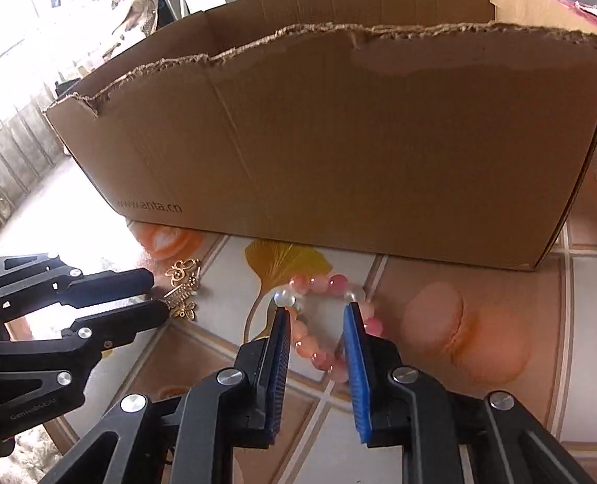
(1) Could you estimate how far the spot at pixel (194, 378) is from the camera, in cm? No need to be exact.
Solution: 14cm.
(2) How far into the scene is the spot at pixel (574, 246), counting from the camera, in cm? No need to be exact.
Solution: 12cm.
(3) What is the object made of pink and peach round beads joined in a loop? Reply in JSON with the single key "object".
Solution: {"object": "beaded bracelet"}
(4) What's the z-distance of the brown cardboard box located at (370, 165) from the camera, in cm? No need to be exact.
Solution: 11cm.
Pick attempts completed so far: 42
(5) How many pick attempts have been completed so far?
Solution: 42 pick attempts
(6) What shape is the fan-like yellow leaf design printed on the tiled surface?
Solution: Fan-shaped
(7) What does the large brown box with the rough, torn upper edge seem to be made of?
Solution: Cardboard
